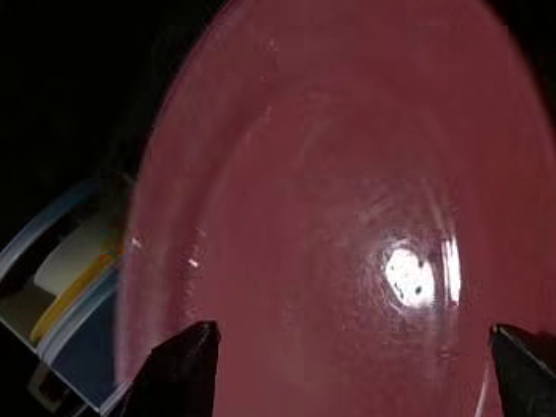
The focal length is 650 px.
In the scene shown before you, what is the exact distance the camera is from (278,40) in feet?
0.69

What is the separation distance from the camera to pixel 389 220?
0.17m

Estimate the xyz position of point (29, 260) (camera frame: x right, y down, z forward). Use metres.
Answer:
(-0.266, 0.056, 0.699)

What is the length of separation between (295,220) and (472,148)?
0.08 m

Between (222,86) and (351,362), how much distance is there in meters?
0.11

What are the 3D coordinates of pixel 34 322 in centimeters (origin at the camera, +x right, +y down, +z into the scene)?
(-26.7, 12.5, 71.1)

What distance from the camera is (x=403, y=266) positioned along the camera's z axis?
0.17 m

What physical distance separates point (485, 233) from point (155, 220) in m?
0.17

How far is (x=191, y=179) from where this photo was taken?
0.847ft

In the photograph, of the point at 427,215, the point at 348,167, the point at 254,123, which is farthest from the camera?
the point at 254,123

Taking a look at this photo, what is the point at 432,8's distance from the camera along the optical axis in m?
0.15

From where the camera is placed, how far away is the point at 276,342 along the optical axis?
20.5cm

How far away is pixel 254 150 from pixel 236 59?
32 mm

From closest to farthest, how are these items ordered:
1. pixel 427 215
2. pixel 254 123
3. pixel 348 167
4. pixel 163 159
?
pixel 427 215 → pixel 348 167 → pixel 254 123 → pixel 163 159

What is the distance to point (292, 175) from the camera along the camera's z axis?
8.29 inches

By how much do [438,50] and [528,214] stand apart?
0.05 metres

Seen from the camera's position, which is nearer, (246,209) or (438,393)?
(438,393)

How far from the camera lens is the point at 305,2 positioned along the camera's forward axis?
19.8 centimetres

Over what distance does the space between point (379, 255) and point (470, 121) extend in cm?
4.6

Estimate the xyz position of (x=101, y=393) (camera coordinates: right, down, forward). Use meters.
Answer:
(-0.190, 0.200, 0.693)

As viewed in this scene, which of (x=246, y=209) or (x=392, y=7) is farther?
(x=246, y=209)

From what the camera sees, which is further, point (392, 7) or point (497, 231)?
point (392, 7)

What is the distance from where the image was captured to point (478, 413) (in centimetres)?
13.2
